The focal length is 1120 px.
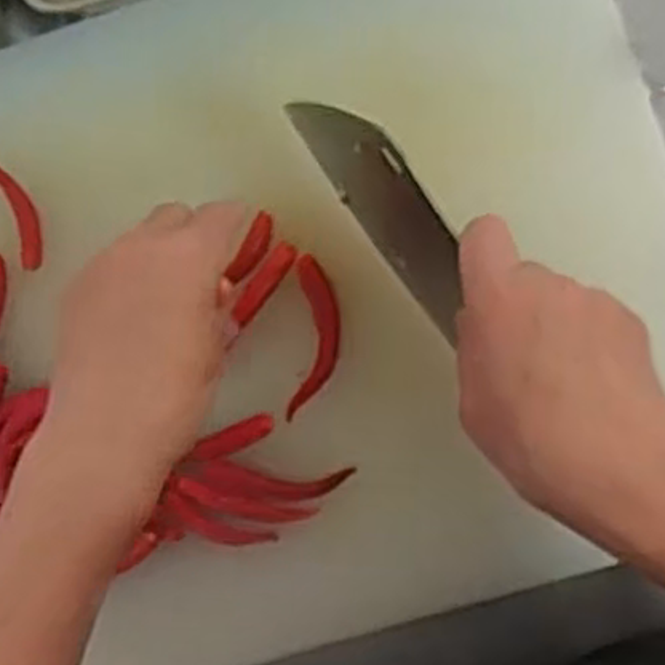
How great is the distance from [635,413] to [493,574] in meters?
0.152

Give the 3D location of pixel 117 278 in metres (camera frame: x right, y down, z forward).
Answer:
(-0.080, -0.020, 0.412)

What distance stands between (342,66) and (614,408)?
21.1 centimetres

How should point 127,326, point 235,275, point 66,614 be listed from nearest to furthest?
point 66,614
point 127,326
point 235,275

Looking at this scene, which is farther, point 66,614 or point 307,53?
point 307,53

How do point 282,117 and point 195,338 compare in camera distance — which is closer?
point 195,338

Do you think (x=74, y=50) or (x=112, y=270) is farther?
(x=74, y=50)

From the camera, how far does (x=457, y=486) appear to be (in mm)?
513

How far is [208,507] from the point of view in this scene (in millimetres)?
504

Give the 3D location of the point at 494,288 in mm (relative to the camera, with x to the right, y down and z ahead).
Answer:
(59, -16, 416)

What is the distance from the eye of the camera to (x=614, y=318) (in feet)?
1.371

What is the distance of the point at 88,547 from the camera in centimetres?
37.7

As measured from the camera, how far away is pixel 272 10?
0.510 meters

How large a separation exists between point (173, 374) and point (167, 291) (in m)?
0.032

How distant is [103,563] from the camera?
378 mm

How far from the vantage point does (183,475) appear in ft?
1.661

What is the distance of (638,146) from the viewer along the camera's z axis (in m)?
0.518

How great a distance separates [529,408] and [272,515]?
15.8cm

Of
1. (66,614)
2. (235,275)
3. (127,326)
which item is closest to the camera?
(66,614)

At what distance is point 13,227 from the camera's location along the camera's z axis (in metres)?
0.523

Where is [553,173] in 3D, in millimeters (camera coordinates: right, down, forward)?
(100, -72, 518)

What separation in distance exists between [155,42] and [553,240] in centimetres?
20.7

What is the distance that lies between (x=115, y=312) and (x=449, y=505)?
0.189 m
